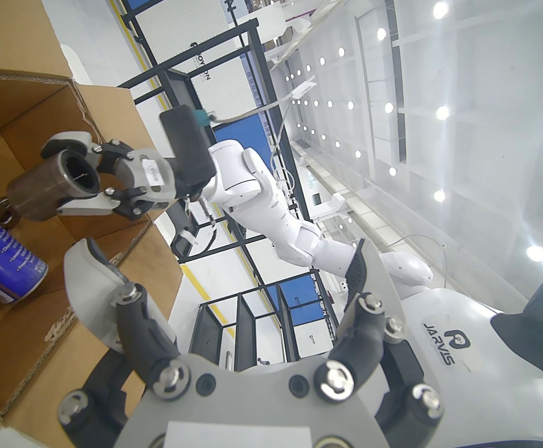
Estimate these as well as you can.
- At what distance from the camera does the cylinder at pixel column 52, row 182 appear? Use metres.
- approximately 0.177 metres
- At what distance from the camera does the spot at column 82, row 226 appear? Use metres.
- approximately 0.351 metres
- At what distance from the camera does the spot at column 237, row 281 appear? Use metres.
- approximately 3.104 metres
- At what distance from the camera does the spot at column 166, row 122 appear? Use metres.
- approximately 0.196 metres
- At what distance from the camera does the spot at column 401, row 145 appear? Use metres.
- approximately 5.019 metres
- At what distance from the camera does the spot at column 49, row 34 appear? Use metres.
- approximately 0.226 metres
